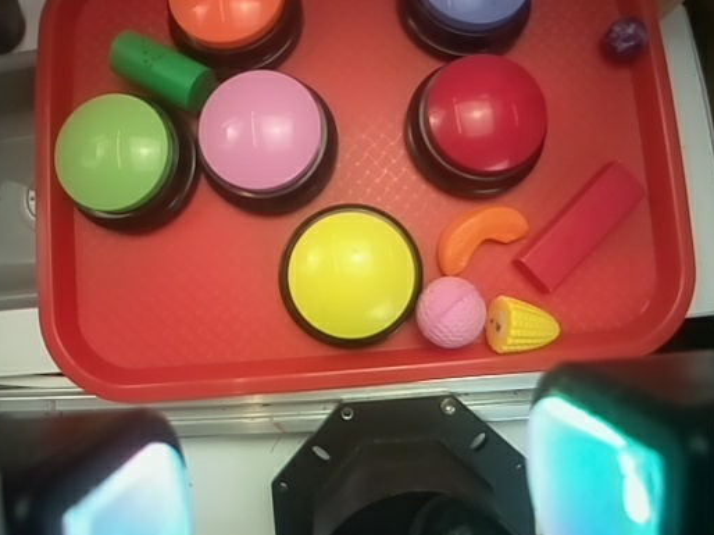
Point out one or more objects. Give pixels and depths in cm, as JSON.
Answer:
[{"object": "pink ball", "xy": [450, 311], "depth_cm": 25.7}, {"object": "red button", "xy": [479, 117], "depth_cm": 25.9}, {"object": "orange curved toy", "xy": [479, 239], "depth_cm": 28.0}, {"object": "red tray", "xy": [220, 349], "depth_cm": 28.7}, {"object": "small purple ball", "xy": [621, 36], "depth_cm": 28.2}, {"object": "small red rectangular block", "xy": [581, 224], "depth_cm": 28.0}]

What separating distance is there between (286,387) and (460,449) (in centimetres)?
10.9

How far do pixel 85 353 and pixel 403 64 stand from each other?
0.906 ft

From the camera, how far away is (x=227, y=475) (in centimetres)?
28.5

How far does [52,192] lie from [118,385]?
129 mm

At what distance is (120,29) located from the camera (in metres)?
0.30

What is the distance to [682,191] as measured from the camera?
0.921ft

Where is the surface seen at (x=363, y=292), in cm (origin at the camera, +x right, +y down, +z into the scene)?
(0.3, 1.4, 25.4)

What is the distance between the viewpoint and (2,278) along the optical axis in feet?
0.96

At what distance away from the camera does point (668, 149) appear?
28.2cm

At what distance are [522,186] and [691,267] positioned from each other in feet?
0.39

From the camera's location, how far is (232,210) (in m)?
0.29

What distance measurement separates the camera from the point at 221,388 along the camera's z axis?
10.86 inches

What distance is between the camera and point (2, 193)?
297 mm

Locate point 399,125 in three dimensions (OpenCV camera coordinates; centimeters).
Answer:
(2.7, -9.2, 29.7)
